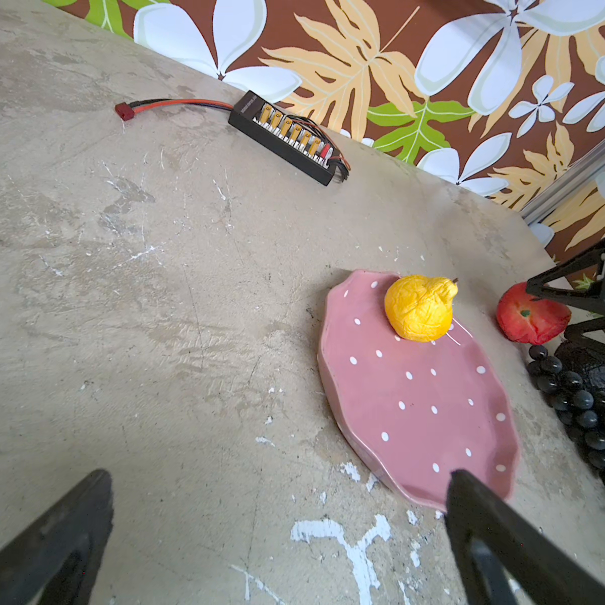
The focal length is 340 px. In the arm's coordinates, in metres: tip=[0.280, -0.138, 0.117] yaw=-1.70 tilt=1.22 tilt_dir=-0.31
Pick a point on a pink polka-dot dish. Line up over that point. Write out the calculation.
Pink polka-dot dish: at (416, 419)
Spot straight below the gripper: (184, 542)
Error right in the image ≈ 0.165 m
Error up in the image ≈ 0.082 m
Image right, in the arm's axes = (cos(yaw), sin(yaw)) = (cos(-1.70), sin(-1.70)) = (-0.129, -0.992)
Image up, in the arm's axes = (-sin(yaw), cos(yaw)) = (0.992, -0.129)
Move = error right × image right + error up × image up = 0.165 × (-0.129, -0.992) + 0.082 × (0.992, -0.129) = (0.060, -0.174) m
New position = tip + move = (0.280, -0.138) + (0.060, -0.174) = (0.340, -0.312) m
Length of the move = √(0.060² + (-0.174)²) = 0.184 m
Already lined up (within 0.02 m)? 0.184 ≥ 0.02, so no
